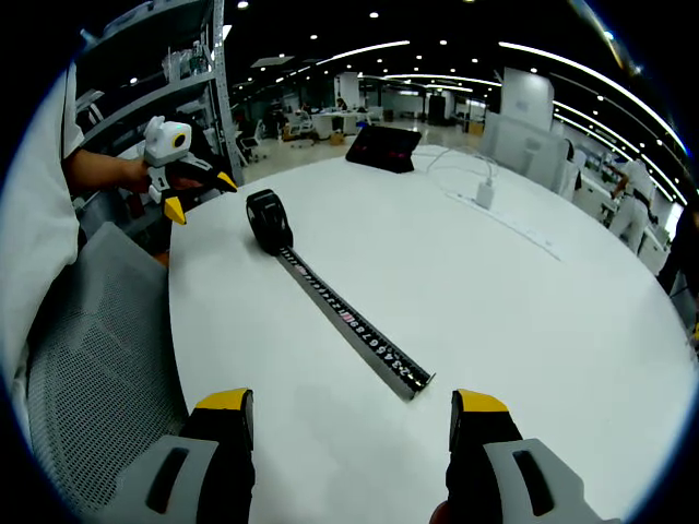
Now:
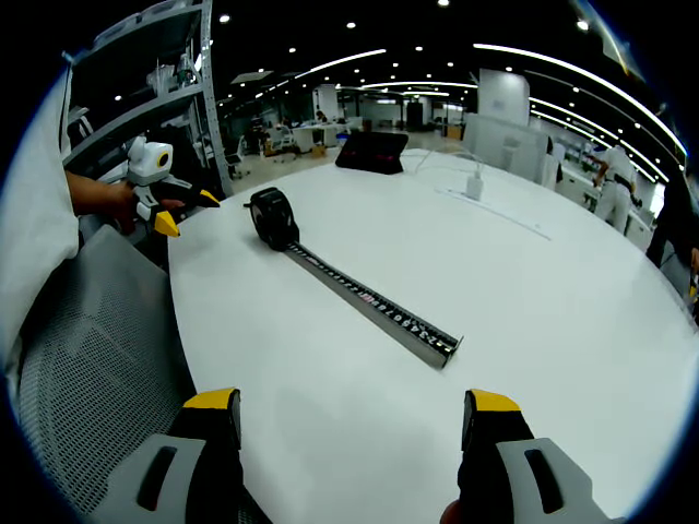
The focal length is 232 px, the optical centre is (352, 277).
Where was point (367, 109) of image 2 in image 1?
[389, 99]
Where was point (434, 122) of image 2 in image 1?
[456, 117]
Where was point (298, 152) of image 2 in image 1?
[317, 138]
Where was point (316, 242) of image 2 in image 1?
[309, 248]
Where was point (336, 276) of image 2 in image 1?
[322, 290]
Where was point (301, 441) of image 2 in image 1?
[267, 450]
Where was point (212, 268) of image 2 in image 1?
[208, 267]
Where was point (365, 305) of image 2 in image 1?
[344, 324]
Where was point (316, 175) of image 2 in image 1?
[324, 169]
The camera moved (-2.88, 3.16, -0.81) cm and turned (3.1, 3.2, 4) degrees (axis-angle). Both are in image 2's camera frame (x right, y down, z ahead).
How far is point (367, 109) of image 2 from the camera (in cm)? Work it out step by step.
In image 1: (389, 99)
Lens distortion: too large to triangulate
Depth ≈ 465.1 cm
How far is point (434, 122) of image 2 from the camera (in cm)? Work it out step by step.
In image 1: (456, 117)
Lens distortion: too large to triangulate
Depth ≈ 439.4 cm
